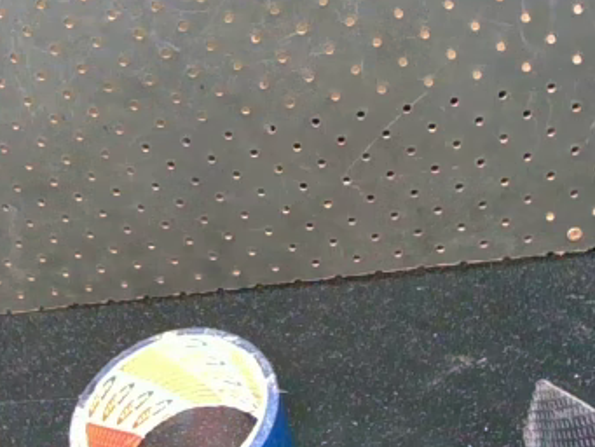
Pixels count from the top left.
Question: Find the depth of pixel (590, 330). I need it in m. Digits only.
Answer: 0.301

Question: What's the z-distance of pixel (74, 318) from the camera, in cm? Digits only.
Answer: 37.6

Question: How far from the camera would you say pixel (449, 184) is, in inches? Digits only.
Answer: 13.2

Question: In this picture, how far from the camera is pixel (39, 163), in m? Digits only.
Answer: 0.344

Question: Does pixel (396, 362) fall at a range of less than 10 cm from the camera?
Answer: no

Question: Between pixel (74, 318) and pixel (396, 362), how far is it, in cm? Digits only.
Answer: 21.5

